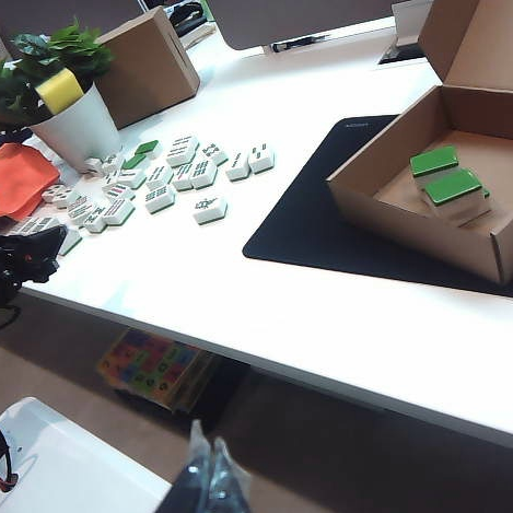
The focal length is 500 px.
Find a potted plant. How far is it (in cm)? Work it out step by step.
Location: (82, 128)
Opposite edges: (35, 131), (77, 25)
Size in pixels = √((77 - 35)² + (131 - 25)²) = 114 px
True size ≈ 23.2 cm
Distance from the camera = focal length · true size / size in pixels = 500 · 23.2 / 114 = 101.8 cm
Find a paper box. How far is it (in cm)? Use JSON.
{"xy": [469, 176], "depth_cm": 47.0}
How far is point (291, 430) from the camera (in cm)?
134.3
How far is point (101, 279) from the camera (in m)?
0.718
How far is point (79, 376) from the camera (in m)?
1.826
